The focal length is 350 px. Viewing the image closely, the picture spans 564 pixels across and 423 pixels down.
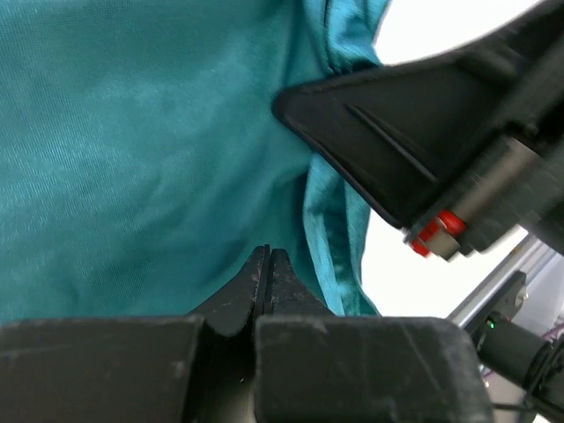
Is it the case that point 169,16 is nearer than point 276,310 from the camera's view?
No

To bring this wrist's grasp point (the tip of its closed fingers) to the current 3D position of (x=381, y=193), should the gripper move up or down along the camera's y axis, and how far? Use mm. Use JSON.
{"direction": "up", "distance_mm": 26}

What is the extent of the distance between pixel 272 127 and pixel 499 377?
1.577 ft

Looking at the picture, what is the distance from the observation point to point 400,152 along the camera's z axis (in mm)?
132

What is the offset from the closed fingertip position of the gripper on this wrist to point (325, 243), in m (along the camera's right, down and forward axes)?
(0.026, -0.003, 0.024)

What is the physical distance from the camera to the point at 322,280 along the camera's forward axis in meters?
0.18

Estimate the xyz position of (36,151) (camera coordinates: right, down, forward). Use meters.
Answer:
(-0.083, -0.022, 0.114)

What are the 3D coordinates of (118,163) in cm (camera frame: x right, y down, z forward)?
(-6.2, -2.0, 12.9)

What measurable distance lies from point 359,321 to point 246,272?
79 mm

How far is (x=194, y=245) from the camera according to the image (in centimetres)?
15.6

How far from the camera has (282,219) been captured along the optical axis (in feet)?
0.58

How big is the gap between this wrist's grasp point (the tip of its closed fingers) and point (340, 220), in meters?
0.04

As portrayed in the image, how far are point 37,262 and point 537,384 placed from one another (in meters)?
0.44

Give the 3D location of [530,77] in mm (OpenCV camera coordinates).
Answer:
(70, -40, 97)

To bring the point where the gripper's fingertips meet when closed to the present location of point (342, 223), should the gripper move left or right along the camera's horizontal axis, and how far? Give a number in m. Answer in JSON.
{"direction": "right", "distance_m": 0.035}

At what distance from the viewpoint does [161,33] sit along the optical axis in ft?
0.41

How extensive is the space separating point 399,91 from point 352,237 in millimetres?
72

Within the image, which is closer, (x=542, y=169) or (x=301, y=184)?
(x=542, y=169)

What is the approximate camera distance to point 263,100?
0.510 feet

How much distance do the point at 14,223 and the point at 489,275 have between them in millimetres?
438

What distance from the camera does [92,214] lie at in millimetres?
129

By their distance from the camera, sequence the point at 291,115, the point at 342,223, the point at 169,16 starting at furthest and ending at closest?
the point at 342,223, the point at 291,115, the point at 169,16

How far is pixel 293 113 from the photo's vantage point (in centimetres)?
15.3

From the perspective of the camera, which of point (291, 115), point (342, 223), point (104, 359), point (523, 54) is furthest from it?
point (342, 223)

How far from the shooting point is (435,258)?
0.31 metres

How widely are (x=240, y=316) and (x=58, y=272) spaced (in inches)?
3.67
